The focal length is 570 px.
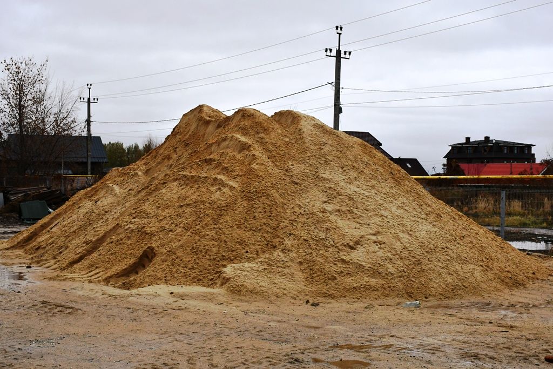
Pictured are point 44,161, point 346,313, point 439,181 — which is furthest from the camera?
point 44,161

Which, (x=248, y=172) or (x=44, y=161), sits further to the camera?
(x=44, y=161)

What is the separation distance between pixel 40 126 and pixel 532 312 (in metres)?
33.0

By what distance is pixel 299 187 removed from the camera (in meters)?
10.4

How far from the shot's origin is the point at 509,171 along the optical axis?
52250mm

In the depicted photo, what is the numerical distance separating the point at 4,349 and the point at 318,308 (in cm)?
380

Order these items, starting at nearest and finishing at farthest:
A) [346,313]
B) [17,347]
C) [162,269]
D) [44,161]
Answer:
[17,347], [346,313], [162,269], [44,161]

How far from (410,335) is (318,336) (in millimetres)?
1012

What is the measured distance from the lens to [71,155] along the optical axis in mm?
47969

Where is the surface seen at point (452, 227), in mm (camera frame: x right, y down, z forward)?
(3208, 786, 10320)

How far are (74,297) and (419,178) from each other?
13345 millimetres

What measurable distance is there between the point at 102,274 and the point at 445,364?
20.9ft

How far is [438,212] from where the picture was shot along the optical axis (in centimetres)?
1081

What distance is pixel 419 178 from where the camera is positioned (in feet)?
61.5

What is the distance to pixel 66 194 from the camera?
2761 centimetres

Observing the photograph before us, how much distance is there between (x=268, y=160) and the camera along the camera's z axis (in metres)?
11.1

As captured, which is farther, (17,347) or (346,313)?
(346,313)

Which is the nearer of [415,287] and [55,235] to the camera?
[415,287]

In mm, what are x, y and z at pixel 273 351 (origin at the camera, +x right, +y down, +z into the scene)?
(-29, 1616, 5477)

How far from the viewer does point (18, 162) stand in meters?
34.5

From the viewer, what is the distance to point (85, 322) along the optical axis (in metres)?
6.68

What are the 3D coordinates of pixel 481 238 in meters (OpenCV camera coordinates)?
(3.80, 1.00, 10.50)

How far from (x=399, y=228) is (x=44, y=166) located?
102ft
